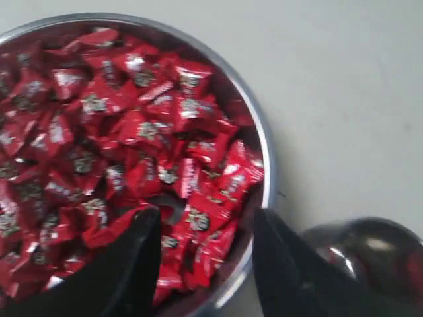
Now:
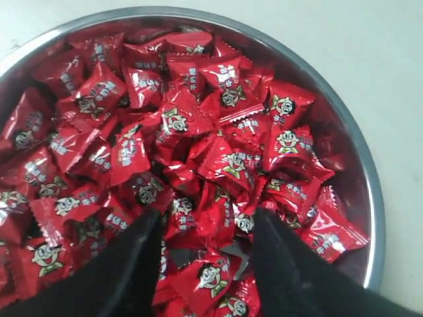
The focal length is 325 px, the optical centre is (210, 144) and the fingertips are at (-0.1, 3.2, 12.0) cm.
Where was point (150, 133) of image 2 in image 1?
[74, 116]
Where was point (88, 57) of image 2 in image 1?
[14, 64]
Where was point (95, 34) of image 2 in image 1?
[16, 46]
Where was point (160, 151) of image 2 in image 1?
[88, 130]
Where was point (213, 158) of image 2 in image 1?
[130, 128]
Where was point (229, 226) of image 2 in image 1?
[153, 180]
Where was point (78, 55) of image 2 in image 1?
[6, 64]
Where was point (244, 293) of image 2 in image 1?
[175, 232]
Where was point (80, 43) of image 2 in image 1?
[5, 54]
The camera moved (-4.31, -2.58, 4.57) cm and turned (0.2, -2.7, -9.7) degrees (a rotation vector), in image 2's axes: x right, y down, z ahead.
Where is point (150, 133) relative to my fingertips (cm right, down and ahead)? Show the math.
In image 1: (74, 116)
Lens distortion: small
Corrected for the turn = (74, 116) rotated by (-0.2, 2.7, 9.7) degrees = (98, 97)
Disparity in x = 98 - 150 = -52 px
Pixels from centre = 98 - 210 = -112 px
Depth = (focal length × move right - pixels from centre × move ahead) / disparity = (325 × (-4.31) - (-112) × 4.57) / (-52) = (-1400.75 - (-511.84)) / (-52) = -888.91 / (-52) = 17.1 cm
Right of the camera = (x - centre x) × depth / focal length = (150 - 210) × 17.1 / 325 = -3.2 cm
Down from the camera = (y - centre y) × depth / focal length = (133 - 144) × 17.1 / 325 = -0.6 cm
From the fingertips = (right, down, depth) - fingertips = (-3.2, -0.6, 17.1) - (-0.1, 3.2, 12.0) = (-3.1, -3.8, 5.1) cm
If I closed now, would that point be between the fingertips? no
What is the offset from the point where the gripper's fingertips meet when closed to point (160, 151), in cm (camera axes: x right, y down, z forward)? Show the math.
In image 1: (88, 130)
Lens distortion: small
Corrected for the turn = (88, 130) rotated by (-0.2, 2.7, 9.7) degrees = (109, 113)
Disparity in x = 109 - 160 = -51 px
Pixels from centre = 109 - 210 = -101 px
Depth = (focal length × move right - pixels from centre × move ahead) / disparity = (325 × (-4.31) - (-101) × 4.57) / (-51) = (-1400.75 - (-461.57)) / (-51) = -939.18 / (-51) = 18.4 cm
Right of the camera = (x - centre x) × depth / focal length = (160 - 210) × 18.4 / 325 = -2.8 cm
Down from the camera = (y - centre y) × depth / focal length = (151 - 144) × 18.4 / 325 = 0.4 cm
From the fingertips = (right, down, depth) - fingertips = (-2.8, 0.4, 18.4) - (-0.1, 3.2, 12.0) = (-2.7, -2.8, 6.4) cm
If I closed now, would that point be between the fingertips? no
